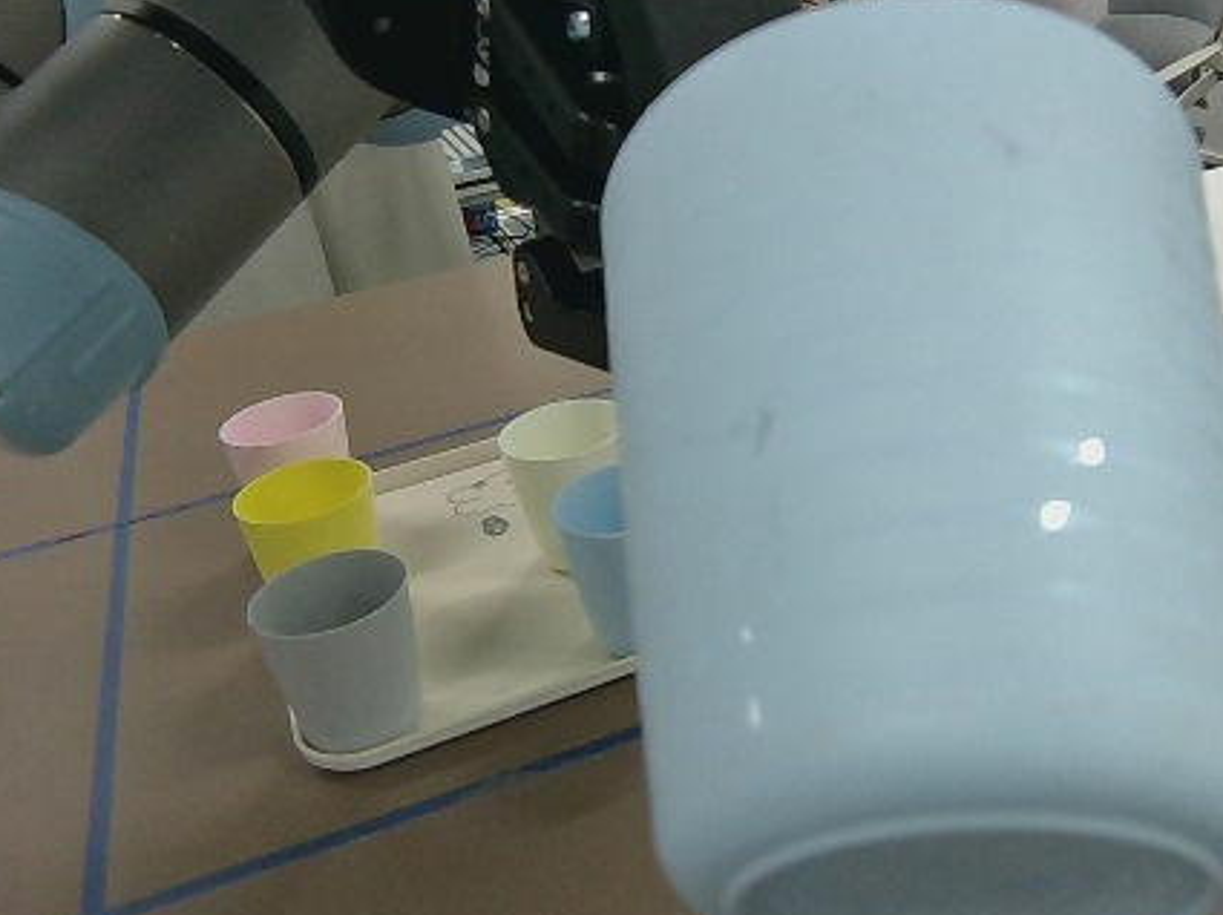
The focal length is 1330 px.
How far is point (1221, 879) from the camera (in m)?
0.135
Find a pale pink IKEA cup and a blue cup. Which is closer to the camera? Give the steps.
Pale pink IKEA cup: at (283, 430), depth ≈ 87.6 cm
Blue cup: at (591, 519), depth ≈ 71.4 cm
Depths: 71.4 < 87.6
Answer: blue cup
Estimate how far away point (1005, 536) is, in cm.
13.0
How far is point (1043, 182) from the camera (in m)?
0.149
